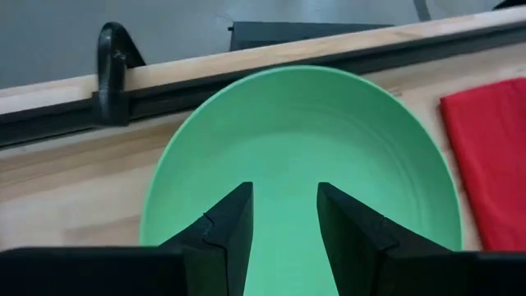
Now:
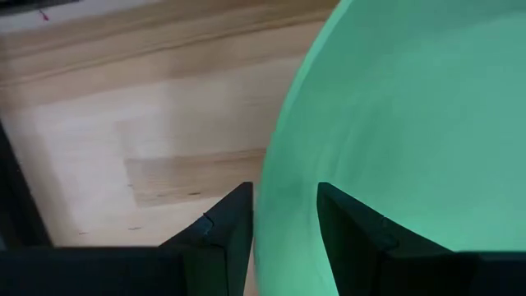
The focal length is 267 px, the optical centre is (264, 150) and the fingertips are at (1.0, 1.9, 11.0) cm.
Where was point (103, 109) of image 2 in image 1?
[49, 199]
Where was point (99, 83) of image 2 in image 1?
[49, 184]
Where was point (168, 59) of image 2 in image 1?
[92, 168]
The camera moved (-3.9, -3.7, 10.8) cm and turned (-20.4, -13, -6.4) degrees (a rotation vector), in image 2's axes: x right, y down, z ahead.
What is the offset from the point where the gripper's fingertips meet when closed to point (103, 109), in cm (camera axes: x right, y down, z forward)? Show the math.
Same point in image 1: (49, 199)
Lens distortion: small
Without the rotation = (49, 199) rotated by (20.4, 13, 6.4) degrees = (134, 84)
Disparity in x = 134 - 103 = 31 px
Pixels from centre = 134 - 264 = -130 px
Depth = (focal length * move right - pixels from centre * move ahead) / disparity = (267 * (-3.9) - (-130) * 10.8) / 31 = (-1041.3 - (-1404)) / 31 = 362.7 / 31 = 11.7 cm
Right of the camera = (x - centre x) * depth / focal length = (103 - 264) * 11.7 / 267 = -7.1 cm
Down from the camera = (y - centre y) * depth / focal length = (109 - 150) * 11.7 / 267 = -1.8 cm
Offset = (right, down, depth) - fingertips = (-7.1, -1.8, 11.7) - (1.0, 1.9, 11.0) = (-8.1, -3.7, 0.7) cm
Between the fingers? no
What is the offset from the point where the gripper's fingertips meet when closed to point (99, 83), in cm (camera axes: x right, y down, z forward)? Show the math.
Same point in image 1: (49, 184)
Lens distortion: small
Without the rotation = (49, 184) rotated by (20.4, 13, 6.4) degrees = (133, 71)
Disparity in x = 133 - 99 = 34 px
Pixels from centre = 133 - 264 = -131 px
Depth = (focal length * move right - pixels from centre * move ahead) / disparity = (267 * (-3.9) - (-131) * 10.8) / 34 = (-1041.3 - (-1414.8)) / 34 = 373.5 / 34 = 11.0 cm
Right of the camera = (x - centre x) * depth / focal length = (99 - 264) * 11.0 / 267 = -6.8 cm
Down from the camera = (y - centre y) * depth / focal length = (83 - 150) * 11.0 / 267 = -2.8 cm
Offset = (right, down, depth) - fingertips = (-6.8, -2.8, 11.0) - (1.0, 1.9, 11.0) = (-7.8, -4.7, 0.0) cm
Between the fingers? no
